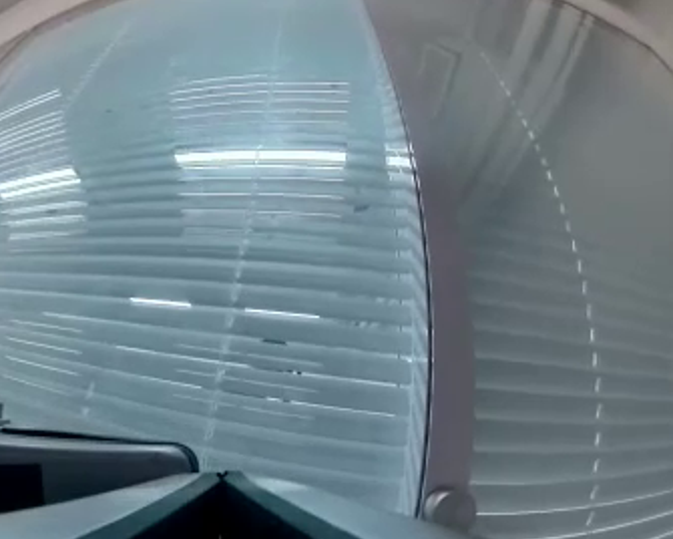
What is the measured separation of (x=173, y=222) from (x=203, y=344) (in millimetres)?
127

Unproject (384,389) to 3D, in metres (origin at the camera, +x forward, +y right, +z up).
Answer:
(0.225, 0.039, -0.087)

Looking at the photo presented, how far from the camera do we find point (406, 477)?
19.5cm

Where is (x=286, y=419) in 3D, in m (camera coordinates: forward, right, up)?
(0.206, -0.032, -0.110)

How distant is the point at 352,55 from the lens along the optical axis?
0.408 meters

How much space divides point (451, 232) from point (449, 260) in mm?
29

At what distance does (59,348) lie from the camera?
0.627 ft

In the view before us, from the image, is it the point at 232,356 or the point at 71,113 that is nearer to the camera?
the point at 232,356

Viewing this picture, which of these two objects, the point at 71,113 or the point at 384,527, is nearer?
the point at 384,527

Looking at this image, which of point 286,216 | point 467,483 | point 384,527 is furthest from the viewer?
point 286,216

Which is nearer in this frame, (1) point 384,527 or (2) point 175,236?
(1) point 384,527

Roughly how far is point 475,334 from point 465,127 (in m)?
0.238

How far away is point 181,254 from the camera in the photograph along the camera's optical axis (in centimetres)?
25.0

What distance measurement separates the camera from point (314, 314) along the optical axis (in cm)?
24.1

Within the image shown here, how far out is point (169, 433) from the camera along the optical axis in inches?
7.18

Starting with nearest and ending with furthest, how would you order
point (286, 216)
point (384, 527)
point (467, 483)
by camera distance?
point (384, 527), point (467, 483), point (286, 216)

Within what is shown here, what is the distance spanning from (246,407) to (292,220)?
165 mm

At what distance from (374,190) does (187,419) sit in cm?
25.9

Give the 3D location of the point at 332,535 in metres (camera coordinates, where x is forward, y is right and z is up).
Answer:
(0.060, 0.004, -0.065)

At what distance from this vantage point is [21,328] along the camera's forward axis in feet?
0.626

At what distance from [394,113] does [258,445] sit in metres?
0.362

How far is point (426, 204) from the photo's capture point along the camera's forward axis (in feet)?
0.983

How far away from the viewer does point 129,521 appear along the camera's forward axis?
1.84 inches
